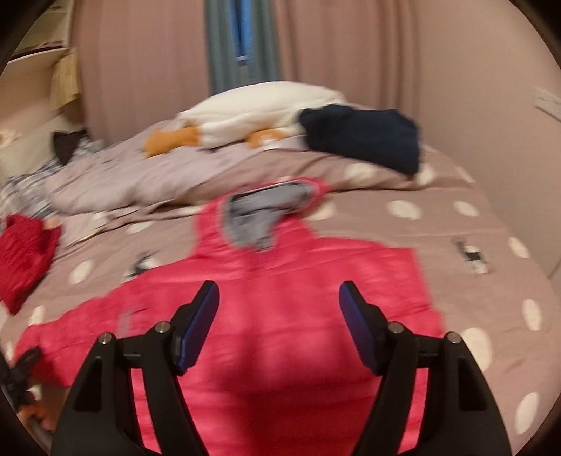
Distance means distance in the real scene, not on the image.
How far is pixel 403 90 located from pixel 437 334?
1.396 m

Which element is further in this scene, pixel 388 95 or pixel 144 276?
pixel 388 95

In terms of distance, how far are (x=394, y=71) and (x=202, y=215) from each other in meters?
1.348

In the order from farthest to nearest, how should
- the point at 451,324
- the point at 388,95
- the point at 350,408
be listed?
the point at 388,95 > the point at 451,324 > the point at 350,408

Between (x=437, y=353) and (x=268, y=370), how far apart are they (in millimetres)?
157

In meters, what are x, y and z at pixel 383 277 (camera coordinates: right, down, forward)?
(0.126, 0.060, 0.239)

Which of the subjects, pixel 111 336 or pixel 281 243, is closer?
pixel 111 336

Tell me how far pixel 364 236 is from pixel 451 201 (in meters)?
0.297

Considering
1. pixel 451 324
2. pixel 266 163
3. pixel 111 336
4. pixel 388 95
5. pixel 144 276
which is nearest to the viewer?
pixel 111 336

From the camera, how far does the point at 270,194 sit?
0.345m

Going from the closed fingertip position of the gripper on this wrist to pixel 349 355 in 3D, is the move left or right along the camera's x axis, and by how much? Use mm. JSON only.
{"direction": "right", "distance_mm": 63}

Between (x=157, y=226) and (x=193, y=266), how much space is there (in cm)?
19.7

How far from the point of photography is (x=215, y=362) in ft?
0.575

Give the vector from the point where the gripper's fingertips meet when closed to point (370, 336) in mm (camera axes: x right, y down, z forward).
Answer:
(34, 5, -58)

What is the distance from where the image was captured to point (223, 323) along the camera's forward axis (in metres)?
0.214

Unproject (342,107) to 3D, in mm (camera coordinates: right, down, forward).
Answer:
(146, -290, 441)

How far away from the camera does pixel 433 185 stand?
0.447 m

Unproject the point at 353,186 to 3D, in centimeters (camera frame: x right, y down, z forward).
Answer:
(15.9, -9.4, 44.8)

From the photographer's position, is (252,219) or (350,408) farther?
(252,219)

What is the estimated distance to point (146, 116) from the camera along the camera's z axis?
1013mm

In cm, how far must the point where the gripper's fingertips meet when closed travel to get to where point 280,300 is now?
11.8

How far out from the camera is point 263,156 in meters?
0.419

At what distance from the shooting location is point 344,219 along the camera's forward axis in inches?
14.95

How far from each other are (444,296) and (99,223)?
763 mm

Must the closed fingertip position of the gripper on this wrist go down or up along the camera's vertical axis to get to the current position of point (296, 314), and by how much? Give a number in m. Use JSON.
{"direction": "down", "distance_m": 0.056}

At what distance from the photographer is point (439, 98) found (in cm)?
79.7

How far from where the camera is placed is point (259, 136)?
55.1cm
